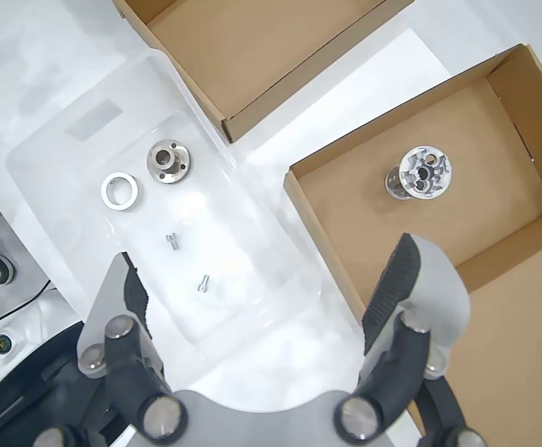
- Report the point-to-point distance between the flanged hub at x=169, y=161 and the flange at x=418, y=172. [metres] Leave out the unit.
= 0.292
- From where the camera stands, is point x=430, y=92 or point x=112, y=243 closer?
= point x=430, y=92
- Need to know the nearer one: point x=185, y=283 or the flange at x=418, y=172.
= flange at x=418, y=172
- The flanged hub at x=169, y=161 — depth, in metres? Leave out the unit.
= 0.326
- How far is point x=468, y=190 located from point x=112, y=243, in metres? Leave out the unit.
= 0.473
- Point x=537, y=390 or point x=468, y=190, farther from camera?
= point x=468, y=190
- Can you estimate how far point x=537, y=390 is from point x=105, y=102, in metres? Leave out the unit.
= 0.520
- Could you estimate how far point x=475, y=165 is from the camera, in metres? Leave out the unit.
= 0.335
